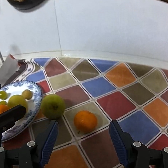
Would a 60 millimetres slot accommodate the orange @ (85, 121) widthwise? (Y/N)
Y

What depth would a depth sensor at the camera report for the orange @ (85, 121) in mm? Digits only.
177

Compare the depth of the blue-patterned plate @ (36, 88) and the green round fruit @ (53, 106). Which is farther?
blue-patterned plate

